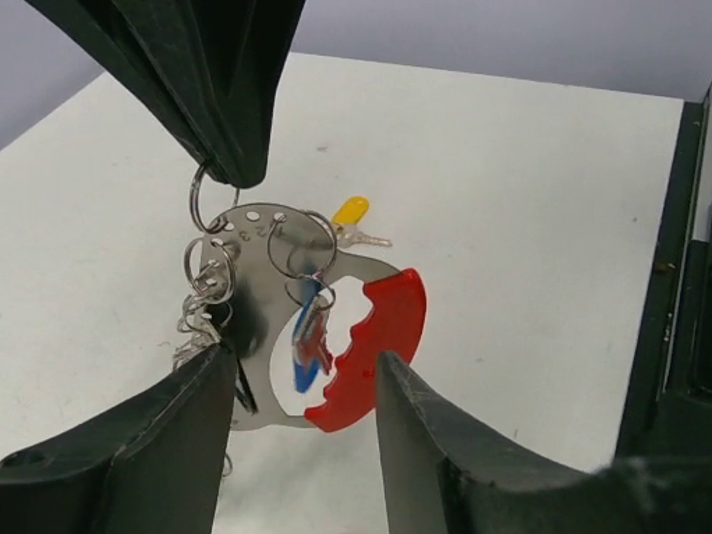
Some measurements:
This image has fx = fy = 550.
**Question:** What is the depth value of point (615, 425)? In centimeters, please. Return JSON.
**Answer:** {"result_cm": 35}

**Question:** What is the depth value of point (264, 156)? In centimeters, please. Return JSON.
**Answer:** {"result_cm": 17}

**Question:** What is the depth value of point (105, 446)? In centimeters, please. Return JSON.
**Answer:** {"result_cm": 8}

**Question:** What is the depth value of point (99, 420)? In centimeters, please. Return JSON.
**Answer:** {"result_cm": 9}

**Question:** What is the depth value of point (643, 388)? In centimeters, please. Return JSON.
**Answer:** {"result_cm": 36}

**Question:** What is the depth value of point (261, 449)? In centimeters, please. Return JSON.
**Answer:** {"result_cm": 35}

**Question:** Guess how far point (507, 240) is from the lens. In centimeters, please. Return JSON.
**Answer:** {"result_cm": 46}

